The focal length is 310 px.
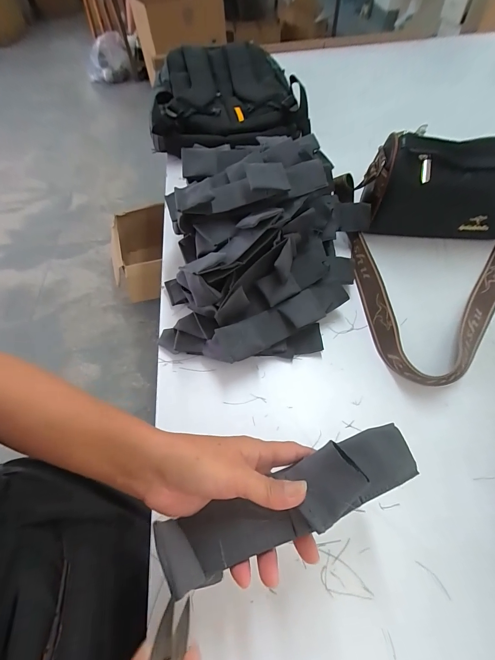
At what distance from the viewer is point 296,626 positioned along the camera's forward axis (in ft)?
0.886

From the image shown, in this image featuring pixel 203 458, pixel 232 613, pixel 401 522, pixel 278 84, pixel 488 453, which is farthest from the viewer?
pixel 278 84

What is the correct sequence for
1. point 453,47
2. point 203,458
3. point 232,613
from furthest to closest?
point 453,47, point 232,613, point 203,458

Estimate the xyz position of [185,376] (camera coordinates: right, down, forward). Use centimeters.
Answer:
(-8.4, 6.2, 41.2)

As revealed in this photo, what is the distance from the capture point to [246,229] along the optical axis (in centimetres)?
39.7

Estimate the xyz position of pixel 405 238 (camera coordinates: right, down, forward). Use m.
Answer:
(0.276, -0.160, 0.533)

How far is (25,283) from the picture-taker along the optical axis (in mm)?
1818

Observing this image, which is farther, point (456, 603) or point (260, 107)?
point (260, 107)

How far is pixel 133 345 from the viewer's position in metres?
1.432

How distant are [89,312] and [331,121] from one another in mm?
1401

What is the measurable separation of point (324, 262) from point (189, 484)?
355mm

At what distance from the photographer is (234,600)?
0.277 metres

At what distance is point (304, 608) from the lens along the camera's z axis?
277mm

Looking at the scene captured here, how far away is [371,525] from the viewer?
30.9cm

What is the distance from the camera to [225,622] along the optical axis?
0.881 feet

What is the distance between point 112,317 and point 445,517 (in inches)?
58.72

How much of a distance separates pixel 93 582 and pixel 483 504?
1.300 feet

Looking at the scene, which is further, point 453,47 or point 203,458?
point 453,47

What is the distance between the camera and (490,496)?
1.057ft

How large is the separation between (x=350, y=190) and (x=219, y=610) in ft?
1.981

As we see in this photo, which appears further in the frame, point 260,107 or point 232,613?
point 260,107

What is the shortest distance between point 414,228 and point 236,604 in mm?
565

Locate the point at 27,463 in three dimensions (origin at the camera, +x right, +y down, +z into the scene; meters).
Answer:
(-0.247, 0.149, 0.343)
